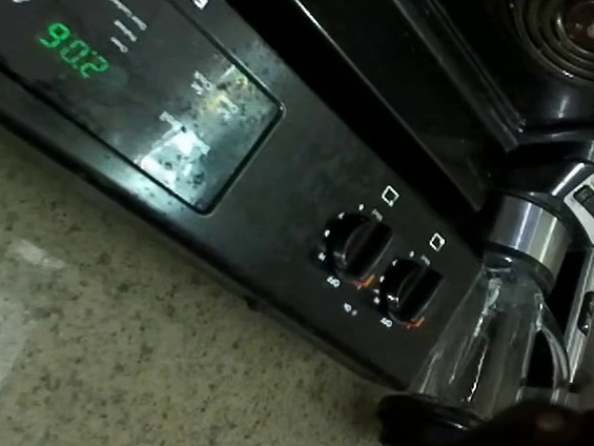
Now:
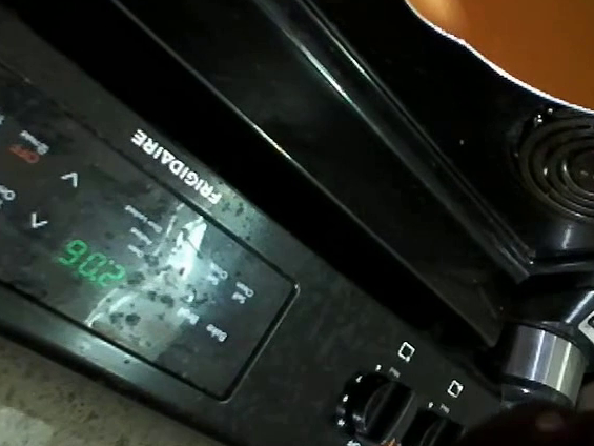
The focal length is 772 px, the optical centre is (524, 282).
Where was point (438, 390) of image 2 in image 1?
[420, 241]
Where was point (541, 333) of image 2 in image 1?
[528, 205]
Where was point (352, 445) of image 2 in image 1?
[332, 281]
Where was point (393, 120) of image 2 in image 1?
out of view
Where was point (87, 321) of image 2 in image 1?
[70, 110]
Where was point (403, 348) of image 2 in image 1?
[386, 192]
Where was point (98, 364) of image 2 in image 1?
[80, 157]
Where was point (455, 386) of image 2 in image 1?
[437, 239]
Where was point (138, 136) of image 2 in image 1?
out of view
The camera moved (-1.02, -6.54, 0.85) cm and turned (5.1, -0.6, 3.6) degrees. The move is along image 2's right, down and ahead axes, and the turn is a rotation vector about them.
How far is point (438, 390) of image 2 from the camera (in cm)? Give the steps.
In image 1: (420, 241)
Lens distortion: small
Without the rotation = (420, 241) rotated by (-5.1, 0.6, -3.6) degrees = (428, 316)
Parallax in y = 316 - 390 = -74 px
Pixels from centre = 316 - 282 = 34 px
Depth = (focal length * move down - pixels from centre * move ahead) / parallax = (772 * (-6.54) - 34 * 0.85) / (-74) = (-5048.88 - 28.9) / (-74) = -5077.78 / (-74) = 68.6 cm
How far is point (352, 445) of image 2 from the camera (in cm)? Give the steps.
In image 1: (332, 281)
Lens distortion: small
Without the rotation = (332, 281) rotated by (-5.1, 0.6, -3.6) degrees = (342, 362)
Parallax in y = 362 - 445 = -83 px
Pixels from centre = 362 - 282 = 80 px
Depth = (focal length * move down - pixels from centre * move ahead) / parallax = (772 * (-6.54) - 80 * 0.85) / (-83) = (-5048.88 - 68) / (-83) = -5116.88 / (-83) = 61.6 cm
